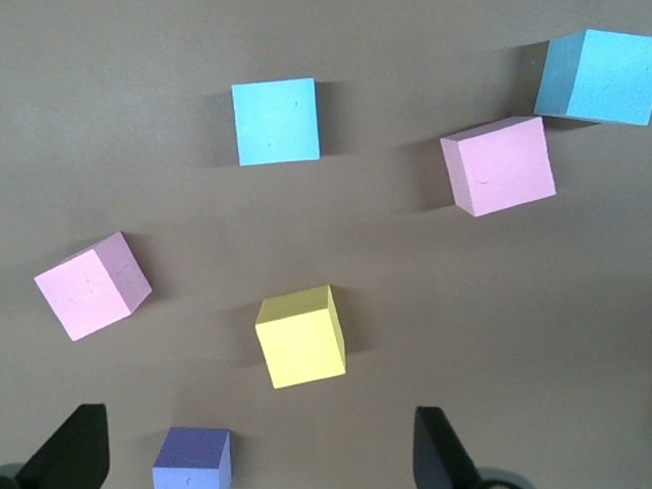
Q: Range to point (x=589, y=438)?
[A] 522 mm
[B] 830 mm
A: [A]
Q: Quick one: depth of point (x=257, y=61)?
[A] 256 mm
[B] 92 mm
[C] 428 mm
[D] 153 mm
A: [C]
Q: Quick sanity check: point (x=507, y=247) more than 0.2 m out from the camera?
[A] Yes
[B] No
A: [A]
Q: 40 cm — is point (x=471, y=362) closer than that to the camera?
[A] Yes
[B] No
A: [B]
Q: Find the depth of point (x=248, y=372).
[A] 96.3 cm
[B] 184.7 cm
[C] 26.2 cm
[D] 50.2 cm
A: [D]
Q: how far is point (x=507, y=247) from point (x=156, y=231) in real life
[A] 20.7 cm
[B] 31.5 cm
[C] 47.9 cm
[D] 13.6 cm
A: [B]
